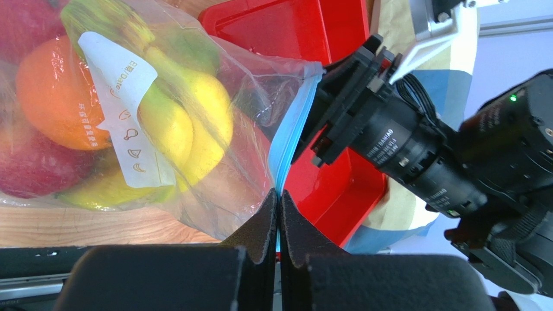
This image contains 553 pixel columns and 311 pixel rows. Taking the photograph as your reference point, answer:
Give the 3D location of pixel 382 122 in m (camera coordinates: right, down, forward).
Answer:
(0.073, -0.026, 0.201)

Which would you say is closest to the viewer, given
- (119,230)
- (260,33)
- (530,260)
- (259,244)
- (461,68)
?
(259,244)

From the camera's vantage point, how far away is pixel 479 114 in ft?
0.576

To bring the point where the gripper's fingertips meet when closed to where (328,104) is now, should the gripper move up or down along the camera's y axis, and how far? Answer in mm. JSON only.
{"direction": "up", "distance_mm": 56}

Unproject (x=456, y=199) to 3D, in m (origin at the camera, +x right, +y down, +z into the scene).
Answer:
(0.128, 0.030, 0.203)

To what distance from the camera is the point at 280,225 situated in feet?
0.348

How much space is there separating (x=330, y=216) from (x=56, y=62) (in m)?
0.503

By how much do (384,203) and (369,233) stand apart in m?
0.073

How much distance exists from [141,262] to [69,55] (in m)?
0.240

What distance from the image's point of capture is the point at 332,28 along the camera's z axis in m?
0.481

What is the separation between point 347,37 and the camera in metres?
0.475

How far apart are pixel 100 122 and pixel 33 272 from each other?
20.3 centimetres

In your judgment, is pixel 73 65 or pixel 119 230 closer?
pixel 73 65

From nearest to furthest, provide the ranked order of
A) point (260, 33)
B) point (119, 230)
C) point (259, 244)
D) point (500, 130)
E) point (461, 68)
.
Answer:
point (259, 244), point (500, 130), point (119, 230), point (260, 33), point (461, 68)

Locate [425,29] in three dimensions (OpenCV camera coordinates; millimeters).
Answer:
(89, -79, 171)

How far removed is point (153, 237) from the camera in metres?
0.348

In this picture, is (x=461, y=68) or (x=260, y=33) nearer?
(x=260, y=33)

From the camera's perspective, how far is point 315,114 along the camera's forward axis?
0.667ft

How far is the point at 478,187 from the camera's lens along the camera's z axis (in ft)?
0.638

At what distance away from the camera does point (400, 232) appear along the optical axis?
2.027 feet

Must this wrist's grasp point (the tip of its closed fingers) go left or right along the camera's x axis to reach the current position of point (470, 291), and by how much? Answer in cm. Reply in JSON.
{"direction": "right", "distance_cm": 2.2}

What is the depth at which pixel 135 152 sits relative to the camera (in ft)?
0.667

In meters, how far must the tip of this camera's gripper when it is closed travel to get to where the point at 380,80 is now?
0.101

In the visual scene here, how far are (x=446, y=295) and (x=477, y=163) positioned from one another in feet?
0.581

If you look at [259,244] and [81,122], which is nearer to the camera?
[259,244]

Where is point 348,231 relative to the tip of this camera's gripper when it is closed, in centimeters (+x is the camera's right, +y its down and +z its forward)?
(13.2, 12.2, 39.0)

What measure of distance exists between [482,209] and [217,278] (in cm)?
23.4
